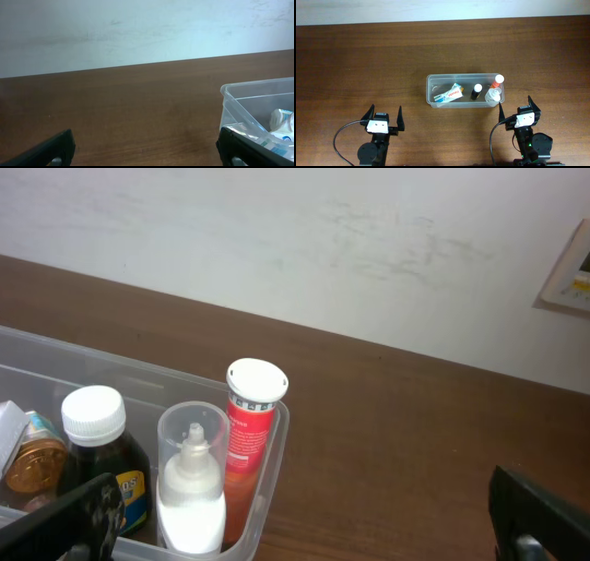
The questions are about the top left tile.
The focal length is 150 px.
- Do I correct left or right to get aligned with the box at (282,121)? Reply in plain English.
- Relative to the end effector, the box at (282,121) falls on the right.
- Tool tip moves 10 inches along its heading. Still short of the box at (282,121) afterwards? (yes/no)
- no
